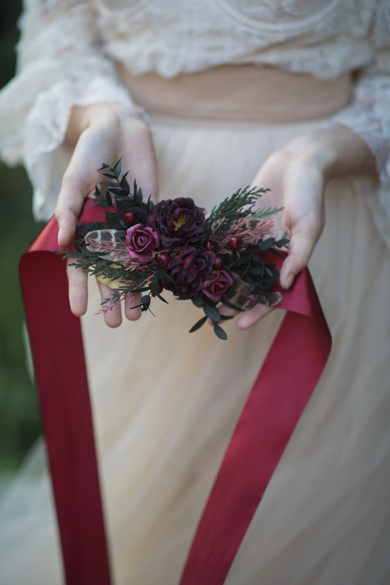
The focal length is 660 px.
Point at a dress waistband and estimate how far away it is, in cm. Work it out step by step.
Pixel: (240, 95)
Edge pixels: (130, 91), (349, 96)
Span in the image = √((349 - 130)² + (96 - 91)²) = 219 px
Real span ≈ 21.7 cm
Distance = focal length × real span / span in the image = 660 × 21.7 / 219 = 65.4 cm
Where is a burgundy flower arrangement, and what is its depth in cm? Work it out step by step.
Pixel: (180, 250)
Edge pixels: (77, 232), (273, 265)
Span in the image = √((273 - 77)² + (265 - 232)²) = 199 px
Real span ≈ 15.3 cm
Distance = focal length × real span / span in the image = 660 × 15.3 / 199 = 50.7 cm
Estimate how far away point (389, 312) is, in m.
0.642
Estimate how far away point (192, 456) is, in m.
0.641
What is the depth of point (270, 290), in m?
0.541
